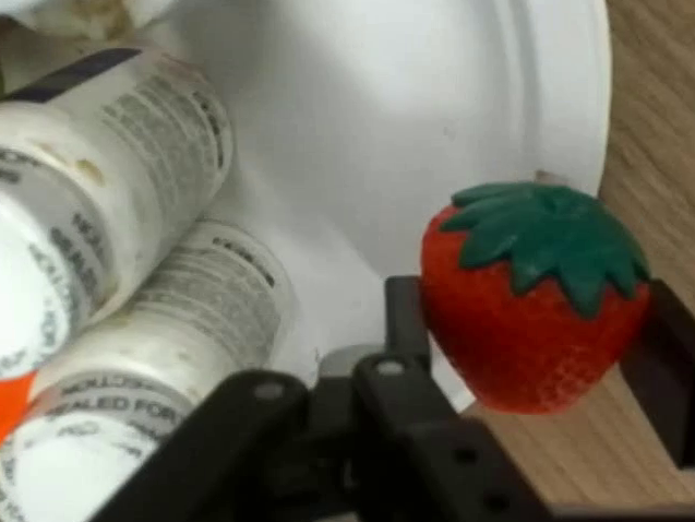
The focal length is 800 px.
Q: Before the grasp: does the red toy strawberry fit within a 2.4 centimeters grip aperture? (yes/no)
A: no
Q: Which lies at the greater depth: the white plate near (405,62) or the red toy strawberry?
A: the white plate
